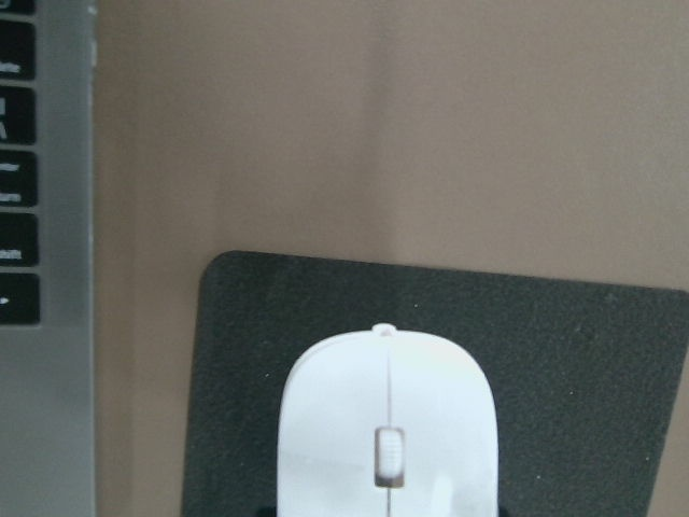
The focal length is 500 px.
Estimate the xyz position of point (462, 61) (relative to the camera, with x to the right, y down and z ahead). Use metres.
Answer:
(0.042, -0.070, 0.177)

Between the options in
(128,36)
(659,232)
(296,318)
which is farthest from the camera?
(659,232)

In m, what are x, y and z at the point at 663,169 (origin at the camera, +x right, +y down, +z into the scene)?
(0.128, -0.037, 0.200)

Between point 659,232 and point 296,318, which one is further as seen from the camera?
point 659,232

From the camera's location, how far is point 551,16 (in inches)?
7.09

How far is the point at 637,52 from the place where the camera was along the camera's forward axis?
0.19 meters

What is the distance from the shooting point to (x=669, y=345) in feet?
0.71

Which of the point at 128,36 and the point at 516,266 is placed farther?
the point at 516,266

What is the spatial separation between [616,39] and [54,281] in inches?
8.48

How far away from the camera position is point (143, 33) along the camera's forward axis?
6.18 inches

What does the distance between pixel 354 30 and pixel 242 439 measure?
152mm

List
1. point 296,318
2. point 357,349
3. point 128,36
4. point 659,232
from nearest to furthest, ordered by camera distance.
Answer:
point 357,349, point 128,36, point 296,318, point 659,232

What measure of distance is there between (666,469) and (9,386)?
271mm

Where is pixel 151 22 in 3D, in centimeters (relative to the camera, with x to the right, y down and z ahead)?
(-6.1, -7.5, 15.7)

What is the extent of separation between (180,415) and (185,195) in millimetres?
80

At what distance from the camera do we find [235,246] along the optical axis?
0.17m

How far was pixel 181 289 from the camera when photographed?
174mm

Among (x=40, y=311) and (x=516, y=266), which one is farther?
(x=516, y=266)

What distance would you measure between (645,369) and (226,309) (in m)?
0.18

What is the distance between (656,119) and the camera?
0.641ft

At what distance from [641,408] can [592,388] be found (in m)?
0.03

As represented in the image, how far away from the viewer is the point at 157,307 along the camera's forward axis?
0.17 m

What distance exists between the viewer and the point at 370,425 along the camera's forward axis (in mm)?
121
